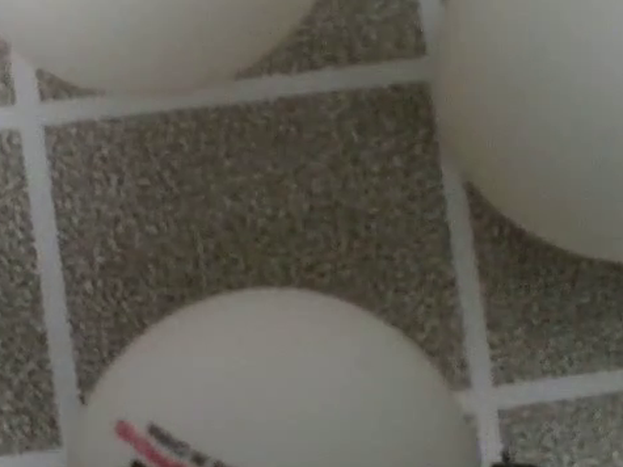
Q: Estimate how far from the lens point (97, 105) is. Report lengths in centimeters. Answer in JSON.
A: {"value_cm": 13.2}
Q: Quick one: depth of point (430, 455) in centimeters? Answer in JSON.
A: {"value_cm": 10.3}
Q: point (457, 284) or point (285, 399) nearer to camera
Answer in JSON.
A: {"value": "point (285, 399)"}
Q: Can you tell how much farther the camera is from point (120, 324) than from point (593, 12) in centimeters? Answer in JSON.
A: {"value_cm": 2.4}
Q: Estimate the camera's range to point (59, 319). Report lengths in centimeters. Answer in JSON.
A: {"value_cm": 13.1}
